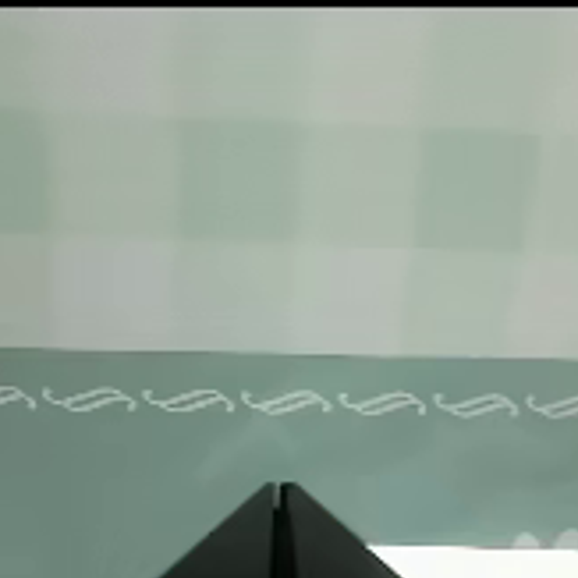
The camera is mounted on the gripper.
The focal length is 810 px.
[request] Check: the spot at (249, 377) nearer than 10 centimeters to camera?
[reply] no
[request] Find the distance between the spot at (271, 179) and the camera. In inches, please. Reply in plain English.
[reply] Measured from the camera, the spot at (271, 179) is 11.1 inches away.
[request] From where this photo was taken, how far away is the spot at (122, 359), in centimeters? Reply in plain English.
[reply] Seen from the camera, the spot at (122, 359) lies at a depth of 29.3 centimeters.
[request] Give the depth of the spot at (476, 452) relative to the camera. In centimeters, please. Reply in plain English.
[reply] Relative to the camera, the spot at (476, 452) sits at a depth of 32.0 centimeters.
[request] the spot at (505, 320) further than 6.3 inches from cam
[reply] yes
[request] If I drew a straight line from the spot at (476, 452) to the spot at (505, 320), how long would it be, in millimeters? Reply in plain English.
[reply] From the spot at (476, 452) to the spot at (505, 320) it is 55 millimeters.
